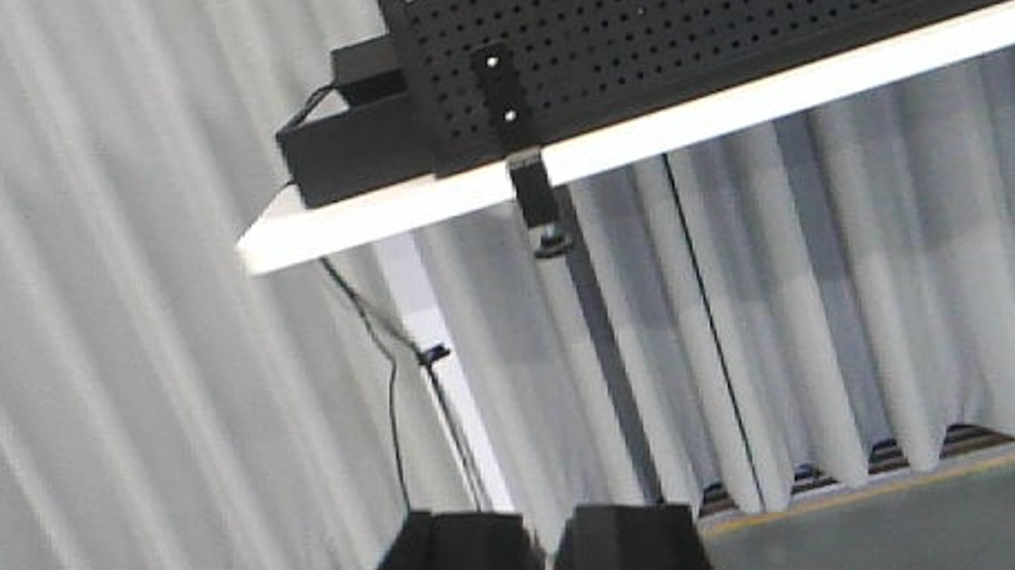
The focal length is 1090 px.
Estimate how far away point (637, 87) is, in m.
0.880
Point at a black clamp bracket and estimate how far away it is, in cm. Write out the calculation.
Pixel: (495, 72)
Edges: (486, 45), (558, 256)
Apparent size = √((558 − 486)² + (256 − 45)²) = 223 px
True size ≈ 17.8 cm
Depth = focal length × true size / apparent size = 1090 × 17.8 / 223 = 87.0 cm
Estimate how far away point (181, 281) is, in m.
1.710
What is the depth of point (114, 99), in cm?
162.8
